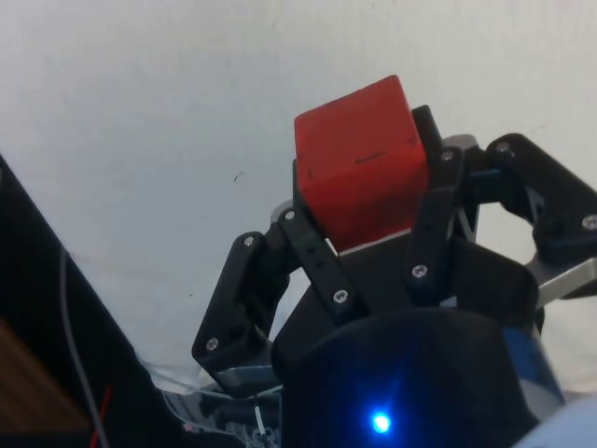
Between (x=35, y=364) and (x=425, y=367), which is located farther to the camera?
(x=35, y=364)

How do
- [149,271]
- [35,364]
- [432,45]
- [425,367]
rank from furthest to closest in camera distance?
[35,364] > [149,271] > [432,45] > [425,367]

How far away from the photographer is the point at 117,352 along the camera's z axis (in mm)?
1130

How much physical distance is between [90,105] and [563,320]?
624mm

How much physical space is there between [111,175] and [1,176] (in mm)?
154

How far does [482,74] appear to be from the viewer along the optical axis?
505 millimetres

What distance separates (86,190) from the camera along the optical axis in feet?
2.04

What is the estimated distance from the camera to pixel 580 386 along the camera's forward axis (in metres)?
0.85

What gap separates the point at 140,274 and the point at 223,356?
59.5cm

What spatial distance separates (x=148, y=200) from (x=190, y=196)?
0.158 feet

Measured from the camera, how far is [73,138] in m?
0.57

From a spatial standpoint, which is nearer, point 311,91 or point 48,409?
point 311,91

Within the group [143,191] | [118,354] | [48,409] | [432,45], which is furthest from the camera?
[118,354]

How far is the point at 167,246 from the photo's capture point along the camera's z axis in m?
0.68

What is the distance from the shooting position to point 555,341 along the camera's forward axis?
0.78 meters

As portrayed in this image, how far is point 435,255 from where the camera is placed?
138 millimetres

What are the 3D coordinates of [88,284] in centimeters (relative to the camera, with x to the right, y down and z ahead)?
(-28.0, 6.6, 75.4)

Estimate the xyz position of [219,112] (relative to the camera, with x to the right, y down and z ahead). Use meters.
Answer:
(-0.077, -0.116, 0.543)

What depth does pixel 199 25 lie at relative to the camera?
0.48 metres

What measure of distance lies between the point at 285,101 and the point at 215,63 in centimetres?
7.1

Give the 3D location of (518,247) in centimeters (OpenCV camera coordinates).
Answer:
(24.9, 1.6, 65.2)

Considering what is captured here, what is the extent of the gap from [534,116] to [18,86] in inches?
18.97

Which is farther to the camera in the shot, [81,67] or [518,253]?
[518,253]
